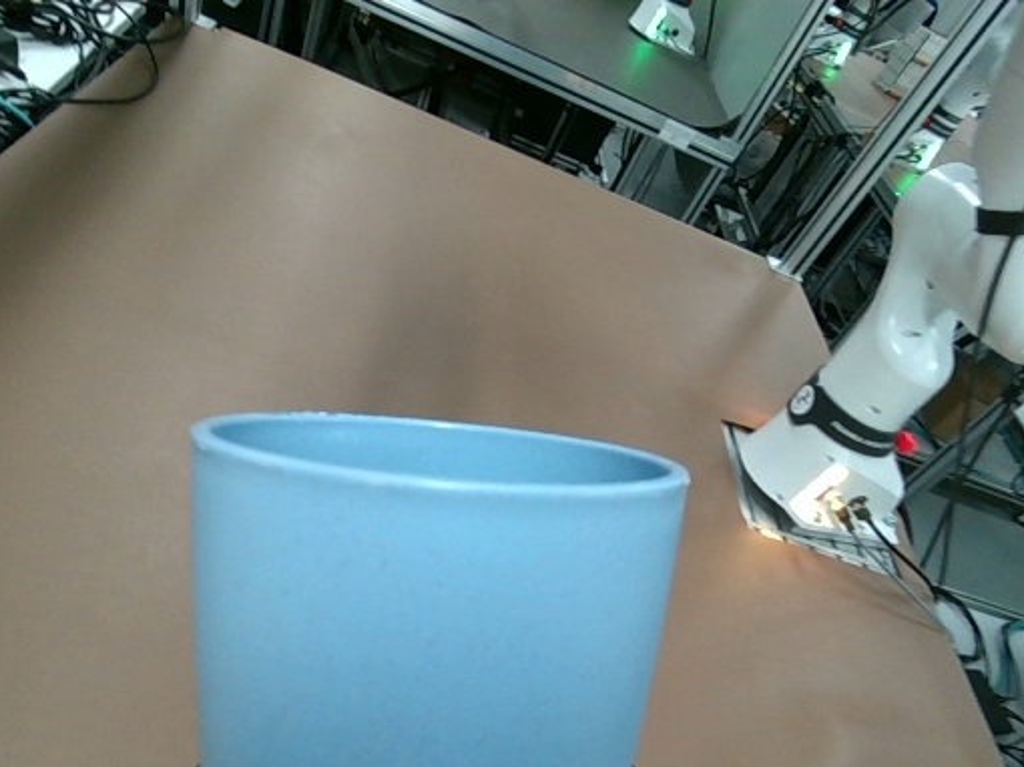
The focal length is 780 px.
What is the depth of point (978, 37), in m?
1.128
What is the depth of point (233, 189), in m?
0.984
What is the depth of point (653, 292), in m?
1.217
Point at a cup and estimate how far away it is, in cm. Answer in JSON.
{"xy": [430, 597], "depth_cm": 9.4}
